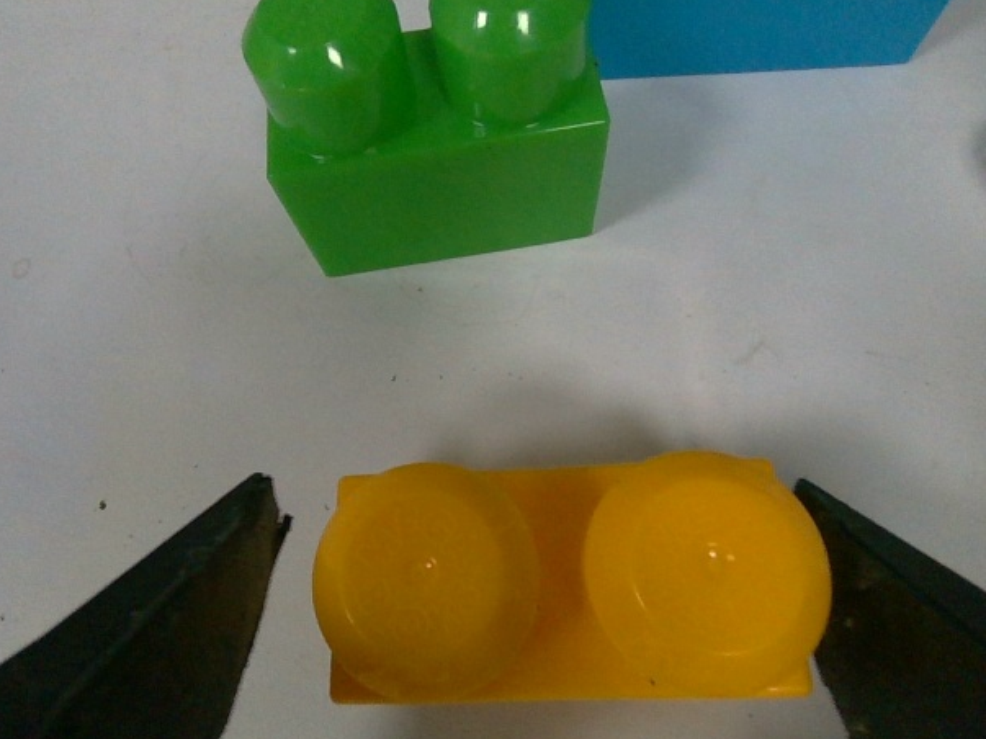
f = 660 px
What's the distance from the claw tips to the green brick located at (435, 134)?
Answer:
approx 0.064 metres
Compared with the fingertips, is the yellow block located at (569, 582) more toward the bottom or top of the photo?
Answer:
bottom
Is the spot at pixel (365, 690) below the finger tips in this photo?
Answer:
yes
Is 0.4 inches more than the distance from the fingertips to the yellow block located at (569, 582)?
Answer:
no
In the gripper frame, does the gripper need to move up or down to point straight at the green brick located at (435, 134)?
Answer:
up
